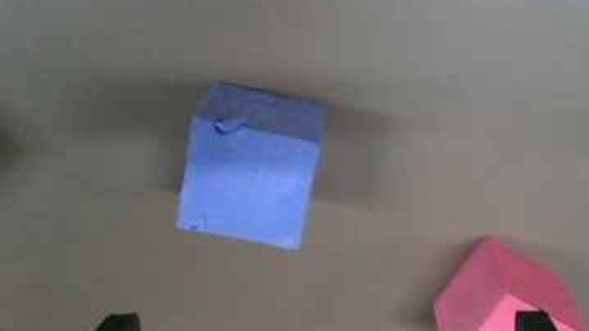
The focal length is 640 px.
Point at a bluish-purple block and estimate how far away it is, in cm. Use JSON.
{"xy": [256, 140], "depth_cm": 30.4}
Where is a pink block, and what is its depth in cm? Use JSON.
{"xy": [501, 282], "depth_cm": 34.4}
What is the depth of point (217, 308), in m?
0.397
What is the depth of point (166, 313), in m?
0.397
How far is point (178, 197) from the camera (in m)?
0.374
